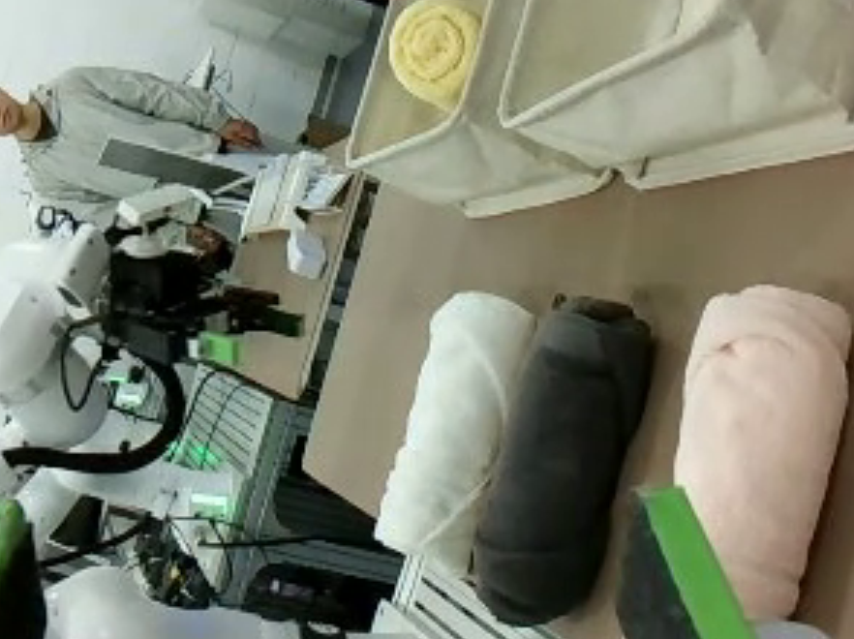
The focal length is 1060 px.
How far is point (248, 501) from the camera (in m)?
2.10
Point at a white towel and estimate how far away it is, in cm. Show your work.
Position in the image: (437, 483)
Edge pixels: (420, 552), (490, 297)
Size in the image = √((490 − 420)² + (552 − 297)²) = 264 px
Physical size ≈ 20.0 cm
Depth = focal length × physical size / size in the image = 1060 × 20.0 / 264 = 80.3 cm
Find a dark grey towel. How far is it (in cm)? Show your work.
Position in the image: (585, 381)
Edge pixels: (519, 622), (605, 302)
Size in the image = √((605 − 519)² + (622 − 302)²) = 331 px
Physical size ≈ 20.8 cm
Depth = focal length × physical size / size in the image = 1060 × 20.8 / 331 = 66.6 cm
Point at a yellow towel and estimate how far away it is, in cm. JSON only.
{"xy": [437, 30], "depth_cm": 77.5}
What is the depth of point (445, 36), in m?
0.77
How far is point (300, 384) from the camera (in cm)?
206.5
